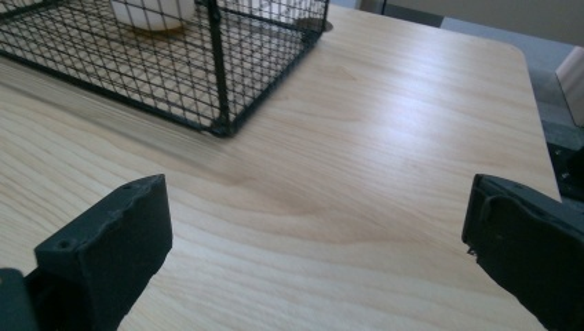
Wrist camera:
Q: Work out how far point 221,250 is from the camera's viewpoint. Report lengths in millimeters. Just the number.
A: 165
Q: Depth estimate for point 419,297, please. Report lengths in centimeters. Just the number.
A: 15.4
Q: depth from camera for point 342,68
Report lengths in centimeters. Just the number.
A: 30.8
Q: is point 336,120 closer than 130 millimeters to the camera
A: No
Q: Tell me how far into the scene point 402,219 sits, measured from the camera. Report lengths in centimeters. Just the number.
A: 18.6
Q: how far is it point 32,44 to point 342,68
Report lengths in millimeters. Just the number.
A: 313
